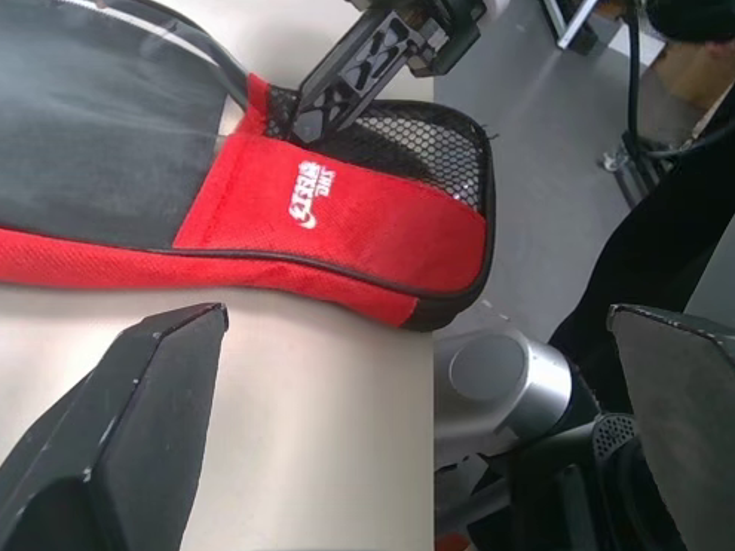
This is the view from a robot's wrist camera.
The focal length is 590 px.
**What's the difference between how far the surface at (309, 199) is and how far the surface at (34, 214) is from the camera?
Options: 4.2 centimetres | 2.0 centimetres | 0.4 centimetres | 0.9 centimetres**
4.2 centimetres

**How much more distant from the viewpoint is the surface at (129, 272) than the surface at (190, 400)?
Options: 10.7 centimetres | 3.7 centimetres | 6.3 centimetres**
10.7 centimetres

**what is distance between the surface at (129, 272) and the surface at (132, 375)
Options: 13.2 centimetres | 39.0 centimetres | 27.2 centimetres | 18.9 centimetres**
13.2 centimetres

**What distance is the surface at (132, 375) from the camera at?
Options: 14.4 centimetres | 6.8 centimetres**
6.8 centimetres

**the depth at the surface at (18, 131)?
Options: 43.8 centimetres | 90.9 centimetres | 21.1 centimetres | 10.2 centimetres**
21.1 centimetres

